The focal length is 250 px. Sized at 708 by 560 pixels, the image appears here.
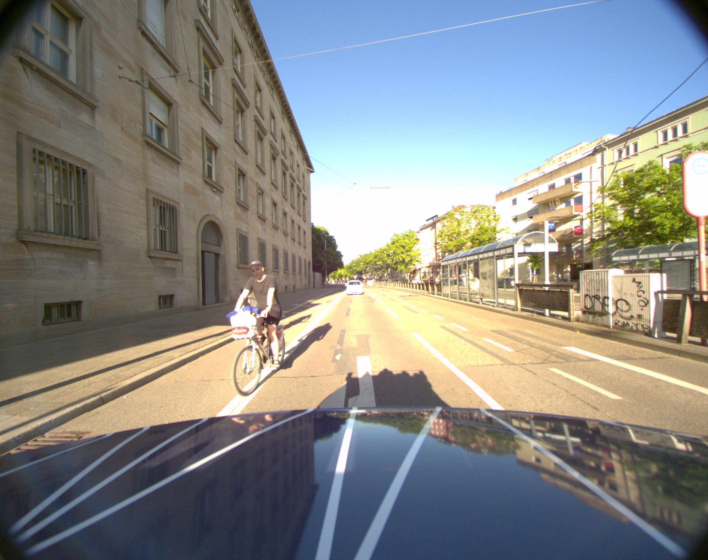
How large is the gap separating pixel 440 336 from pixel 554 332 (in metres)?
3.12

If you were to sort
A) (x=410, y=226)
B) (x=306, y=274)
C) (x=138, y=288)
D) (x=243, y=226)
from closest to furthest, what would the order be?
(x=138, y=288) → (x=243, y=226) → (x=306, y=274) → (x=410, y=226)

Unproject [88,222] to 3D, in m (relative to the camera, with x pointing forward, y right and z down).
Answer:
(6.94, -7.43, -1.68)

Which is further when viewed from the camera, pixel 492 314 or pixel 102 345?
pixel 492 314

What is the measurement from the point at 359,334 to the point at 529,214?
135 feet

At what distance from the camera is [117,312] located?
7712 mm

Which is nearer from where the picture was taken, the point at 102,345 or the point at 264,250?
the point at 102,345

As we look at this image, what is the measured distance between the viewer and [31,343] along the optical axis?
18.6 ft

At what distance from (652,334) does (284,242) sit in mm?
24975

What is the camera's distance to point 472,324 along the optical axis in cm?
838

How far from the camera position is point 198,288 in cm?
1158

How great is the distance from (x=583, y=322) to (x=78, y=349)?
41.7ft

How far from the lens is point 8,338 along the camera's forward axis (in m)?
5.30

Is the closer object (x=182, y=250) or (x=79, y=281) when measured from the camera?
(x=79, y=281)

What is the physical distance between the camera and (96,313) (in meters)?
7.09

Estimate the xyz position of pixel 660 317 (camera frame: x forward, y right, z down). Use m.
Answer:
(5.18, 6.36, 0.72)

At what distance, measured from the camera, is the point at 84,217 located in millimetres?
6743

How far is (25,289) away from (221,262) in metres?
8.56

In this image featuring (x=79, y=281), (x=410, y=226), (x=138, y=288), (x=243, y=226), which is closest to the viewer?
(x=79, y=281)

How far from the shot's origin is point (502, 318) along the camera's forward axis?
928 centimetres

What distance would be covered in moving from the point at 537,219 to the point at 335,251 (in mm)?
39690

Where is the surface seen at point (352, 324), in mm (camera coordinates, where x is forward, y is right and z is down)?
(9305, -94, 1555)

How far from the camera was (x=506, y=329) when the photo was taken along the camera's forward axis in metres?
7.59
